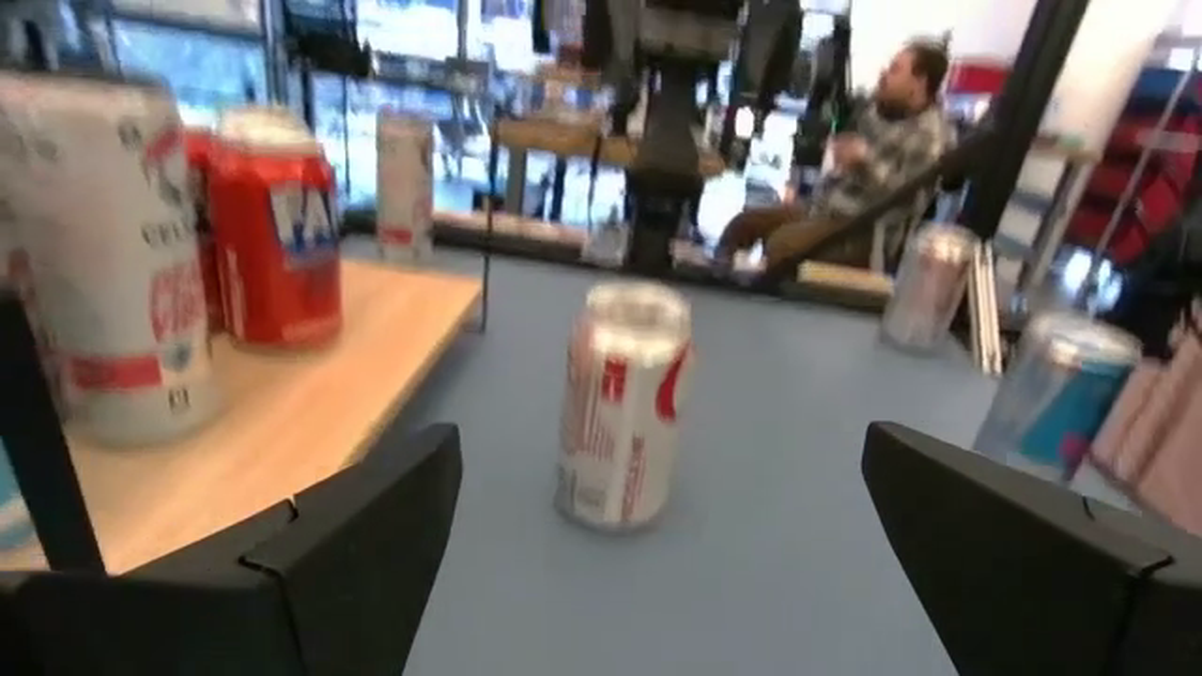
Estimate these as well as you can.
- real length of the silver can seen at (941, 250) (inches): 5
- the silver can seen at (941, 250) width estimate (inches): 3
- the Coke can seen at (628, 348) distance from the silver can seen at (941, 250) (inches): 19
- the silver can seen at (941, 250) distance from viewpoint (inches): 24
